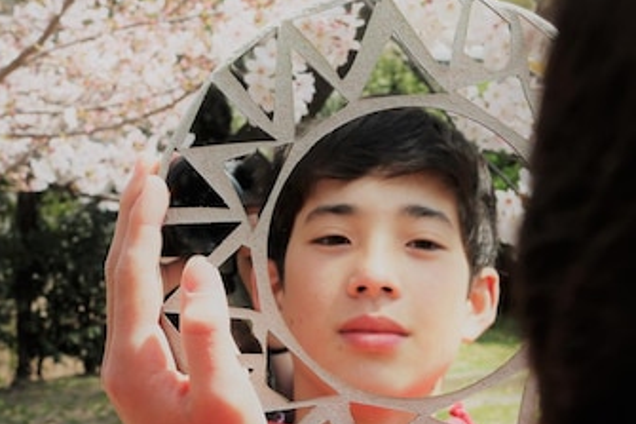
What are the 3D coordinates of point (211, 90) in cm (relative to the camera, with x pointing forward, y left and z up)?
(118, 10, 12)

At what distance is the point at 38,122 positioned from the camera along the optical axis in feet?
12.9

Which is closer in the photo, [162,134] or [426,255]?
[426,255]

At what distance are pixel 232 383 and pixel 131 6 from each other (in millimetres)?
3457

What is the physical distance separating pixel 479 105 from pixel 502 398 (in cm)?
29

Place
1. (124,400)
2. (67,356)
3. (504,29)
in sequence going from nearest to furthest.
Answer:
(124,400)
(504,29)
(67,356)

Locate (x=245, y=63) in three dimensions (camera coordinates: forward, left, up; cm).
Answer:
(120, 7, 15)

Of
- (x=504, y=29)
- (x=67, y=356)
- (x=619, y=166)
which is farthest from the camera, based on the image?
(x=67, y=356)

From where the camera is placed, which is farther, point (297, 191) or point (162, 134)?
point (162, 134)

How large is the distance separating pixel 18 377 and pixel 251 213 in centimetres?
722

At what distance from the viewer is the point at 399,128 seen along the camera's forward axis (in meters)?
1.14

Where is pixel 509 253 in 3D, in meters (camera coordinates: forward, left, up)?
(1.16, -0.19, -0.04)

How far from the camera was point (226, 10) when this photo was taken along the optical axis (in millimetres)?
3613

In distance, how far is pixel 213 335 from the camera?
0.76 m

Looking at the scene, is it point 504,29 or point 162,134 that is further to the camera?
point 162,134

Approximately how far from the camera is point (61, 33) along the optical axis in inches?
149

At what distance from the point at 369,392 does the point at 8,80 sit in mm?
3124

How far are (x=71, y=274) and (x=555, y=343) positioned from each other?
25.8 ft

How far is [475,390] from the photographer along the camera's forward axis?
1.12 meters

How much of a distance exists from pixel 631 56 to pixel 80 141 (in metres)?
3.92

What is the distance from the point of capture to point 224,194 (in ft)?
3.53

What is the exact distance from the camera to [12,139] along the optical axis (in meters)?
3.79

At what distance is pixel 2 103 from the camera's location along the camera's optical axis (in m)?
3.95
